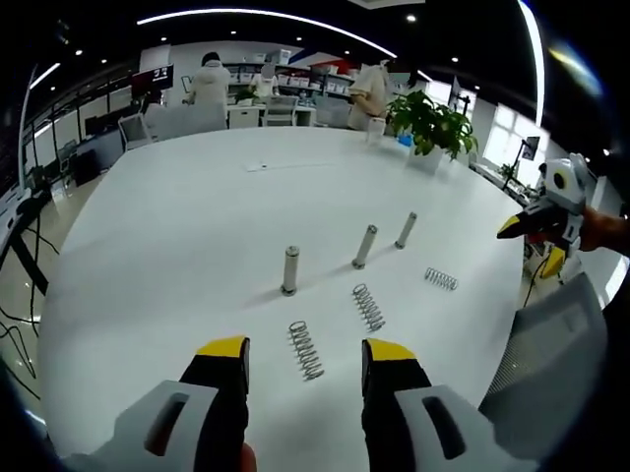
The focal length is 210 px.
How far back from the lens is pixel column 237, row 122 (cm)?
~237.2 centimeters

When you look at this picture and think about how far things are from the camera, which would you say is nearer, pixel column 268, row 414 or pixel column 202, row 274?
pixel column 268, row 414

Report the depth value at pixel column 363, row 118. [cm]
~135.8 centimeters

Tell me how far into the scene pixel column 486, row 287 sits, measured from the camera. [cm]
~25.2 centimeters

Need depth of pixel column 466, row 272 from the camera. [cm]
~27.4 centimeters

